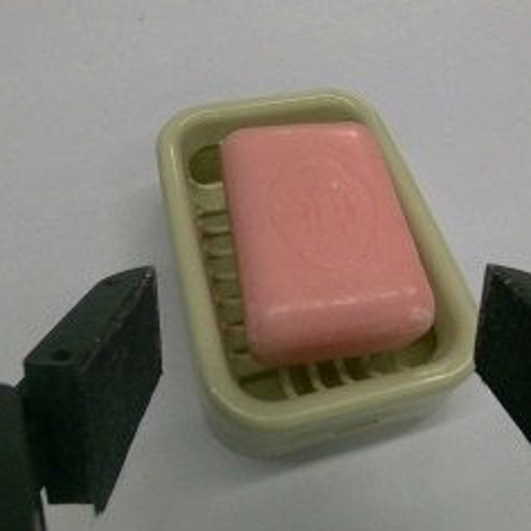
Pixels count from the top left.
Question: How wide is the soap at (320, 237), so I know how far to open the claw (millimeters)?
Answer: about 51 millimeters

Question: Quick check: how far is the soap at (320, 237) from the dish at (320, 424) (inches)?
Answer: about 2.0 inches

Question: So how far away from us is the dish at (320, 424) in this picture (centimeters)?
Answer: about 13.0 centimeters

